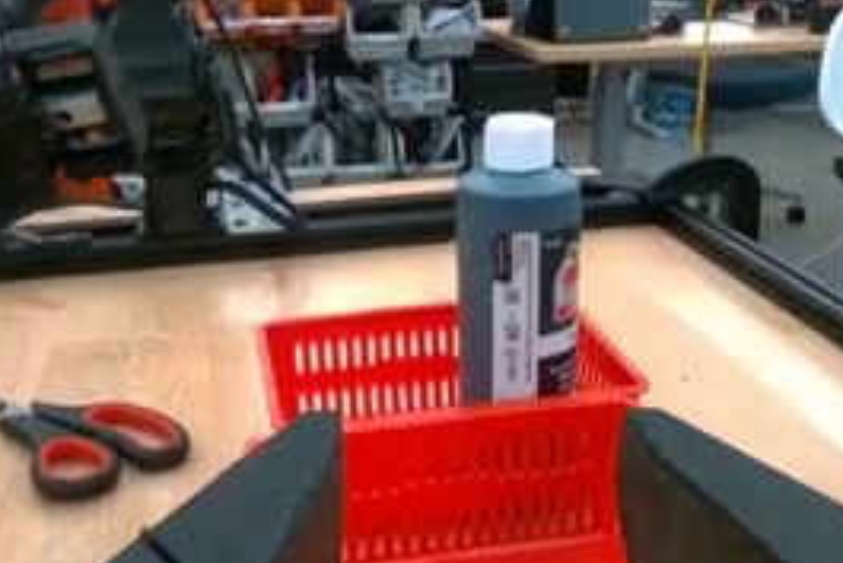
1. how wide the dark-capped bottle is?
46 mm
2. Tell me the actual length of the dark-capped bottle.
114 mm
